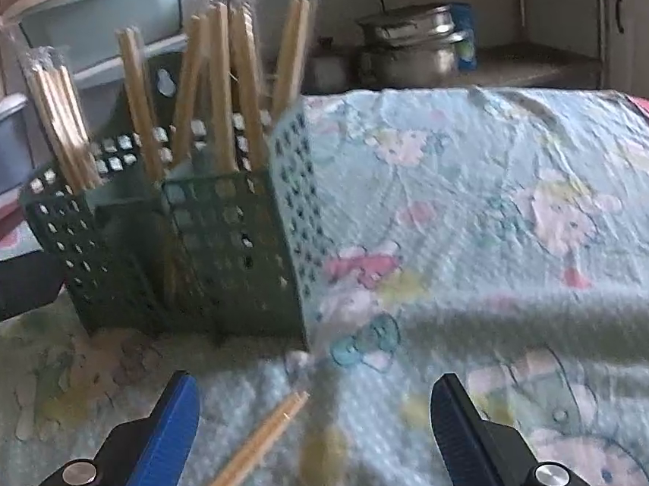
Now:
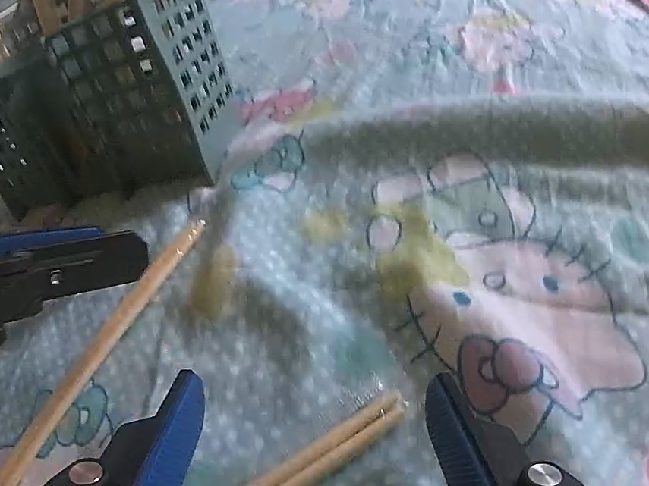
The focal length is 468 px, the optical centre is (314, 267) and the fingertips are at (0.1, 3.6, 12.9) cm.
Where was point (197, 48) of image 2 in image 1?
[305, 213]
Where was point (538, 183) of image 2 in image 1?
[601, 380]
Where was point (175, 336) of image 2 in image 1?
out of view
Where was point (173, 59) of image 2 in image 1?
[290, 230]
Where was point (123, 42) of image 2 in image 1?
[244, 207]
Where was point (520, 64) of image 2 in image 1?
[586, 246]
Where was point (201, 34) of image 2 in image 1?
[308, 198]
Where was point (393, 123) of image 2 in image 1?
[483, 315]
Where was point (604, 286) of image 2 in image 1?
[648, 477]
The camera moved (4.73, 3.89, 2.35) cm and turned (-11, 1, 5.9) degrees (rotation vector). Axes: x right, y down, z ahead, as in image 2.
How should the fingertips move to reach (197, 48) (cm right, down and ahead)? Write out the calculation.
Match in image 1: (305, 213)
Lens distortion: too large to triangulate
Estimated depth ≈ 22.0 cm
Right of the camera ≈ -6.1 cm
Down from the camera ≈ -11.5 cm
Offset = (right, down, depth) − fingertips = (-6.1, -11.5, 22.0) − (0.1, 3.6, 12.9) = (-6.2, -15.1, 9.1) cm
Between the fingers? no
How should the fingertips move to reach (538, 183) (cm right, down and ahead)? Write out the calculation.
Match in image 1: (601, 380)
Lens distortion: too large to triangulate
Estimated depth ≈ 18.1 cm
Right of the camera ≈ 9.6 cm
Down from the camera ≈ -3.6 cm
Offset = (right, down, depth) − fingertips = (9.6, -3.6, 18.1) − (0.1, 3.6, 12.9) = (9.5, -7.2, 5.2) cm
Between the fingers? no
